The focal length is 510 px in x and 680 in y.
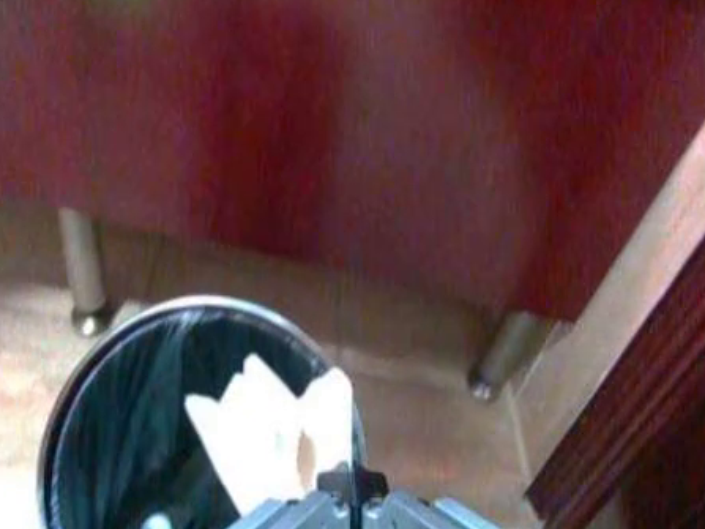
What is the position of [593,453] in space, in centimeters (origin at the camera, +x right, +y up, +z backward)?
(28.9, -17.2, -62.4)

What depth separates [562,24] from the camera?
0.499 metres

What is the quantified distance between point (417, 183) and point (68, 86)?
36.8cm

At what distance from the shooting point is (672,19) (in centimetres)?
49.9

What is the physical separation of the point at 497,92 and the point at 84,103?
1.365 ft

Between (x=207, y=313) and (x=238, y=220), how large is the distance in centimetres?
18.0

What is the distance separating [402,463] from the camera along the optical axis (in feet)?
2.398

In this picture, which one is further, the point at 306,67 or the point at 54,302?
the point at 54,302

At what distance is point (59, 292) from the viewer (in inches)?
29.53

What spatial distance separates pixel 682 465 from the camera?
59.0cm

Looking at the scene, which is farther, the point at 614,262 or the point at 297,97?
the point at 614,262

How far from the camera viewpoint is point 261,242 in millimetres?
616

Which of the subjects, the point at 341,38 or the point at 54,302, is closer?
the point at 341,38

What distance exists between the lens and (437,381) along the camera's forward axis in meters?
0.837

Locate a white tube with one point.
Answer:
(264, 427)

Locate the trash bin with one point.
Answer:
(115, 387)

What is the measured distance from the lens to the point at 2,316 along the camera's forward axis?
0.703 metres

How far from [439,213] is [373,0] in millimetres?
198

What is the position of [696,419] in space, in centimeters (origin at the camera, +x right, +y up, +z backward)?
(36.8, -12.5, -56.3)
